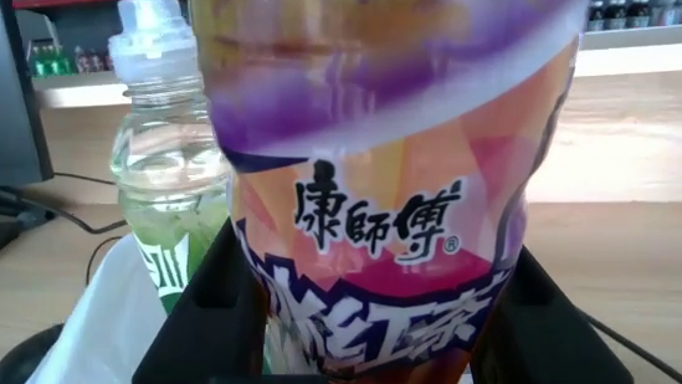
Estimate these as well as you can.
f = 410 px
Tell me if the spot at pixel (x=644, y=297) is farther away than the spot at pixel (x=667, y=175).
no
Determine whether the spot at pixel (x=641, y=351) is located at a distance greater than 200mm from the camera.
yes
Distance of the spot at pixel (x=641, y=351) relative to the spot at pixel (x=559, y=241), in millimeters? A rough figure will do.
145mm
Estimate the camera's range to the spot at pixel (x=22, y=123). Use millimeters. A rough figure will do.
346mm
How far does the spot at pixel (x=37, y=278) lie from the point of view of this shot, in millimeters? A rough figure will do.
417mm
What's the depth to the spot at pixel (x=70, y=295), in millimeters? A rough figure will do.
387mm
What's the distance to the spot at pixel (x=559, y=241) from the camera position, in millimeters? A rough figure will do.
403mm
